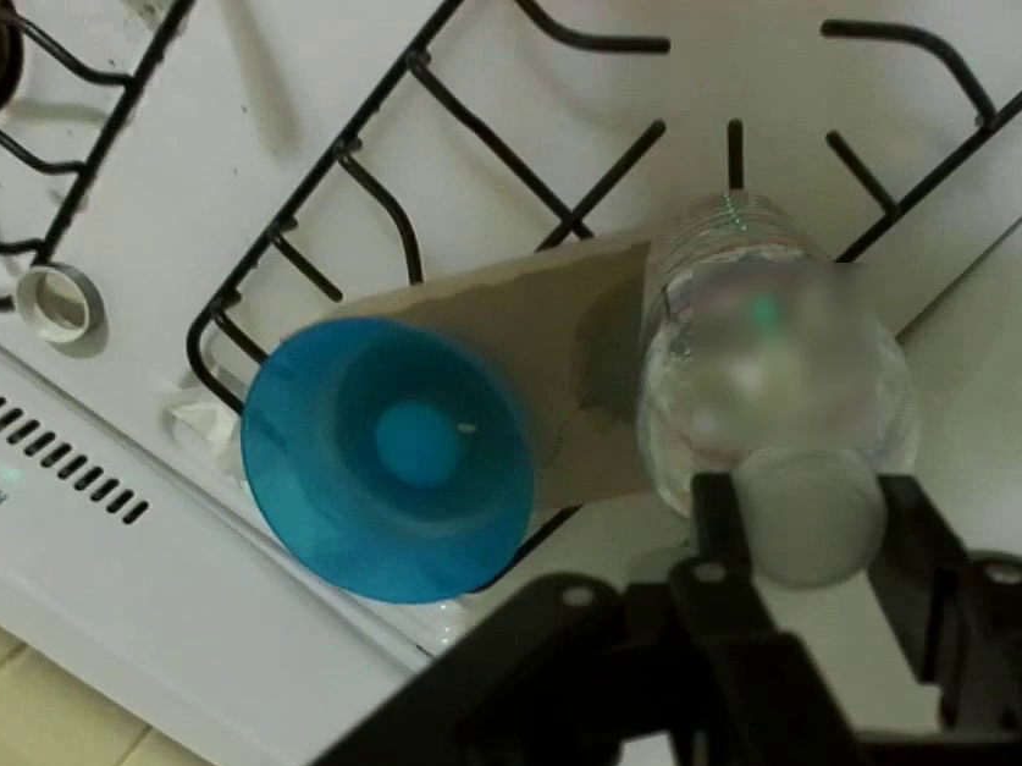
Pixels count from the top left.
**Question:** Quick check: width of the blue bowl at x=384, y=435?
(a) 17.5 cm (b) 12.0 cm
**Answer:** b

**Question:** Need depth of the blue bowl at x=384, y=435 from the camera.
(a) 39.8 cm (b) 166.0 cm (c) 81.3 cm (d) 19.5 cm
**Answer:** a

